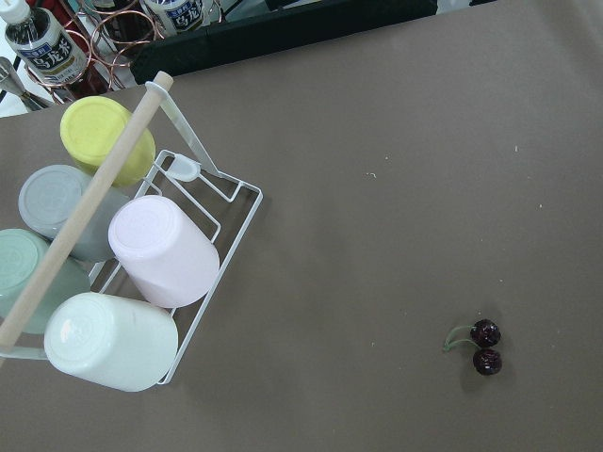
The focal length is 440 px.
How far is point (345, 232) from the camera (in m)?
0.479
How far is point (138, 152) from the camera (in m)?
0.397
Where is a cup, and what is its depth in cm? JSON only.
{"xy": [168, 258], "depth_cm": 32.6}
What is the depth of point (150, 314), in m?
0.349
